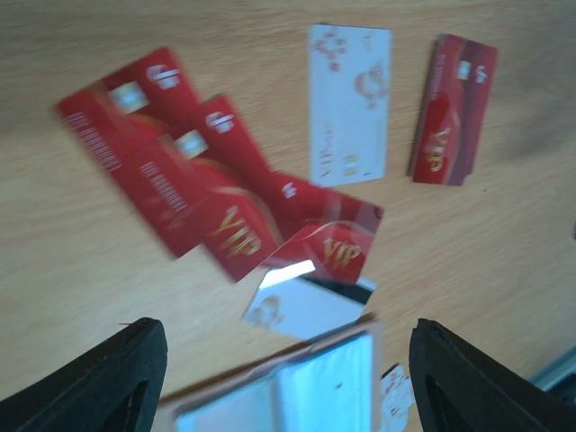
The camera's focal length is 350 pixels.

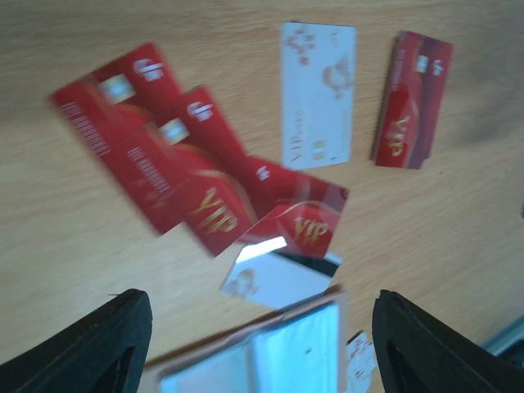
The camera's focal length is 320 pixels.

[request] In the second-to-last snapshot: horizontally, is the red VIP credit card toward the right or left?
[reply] Right.
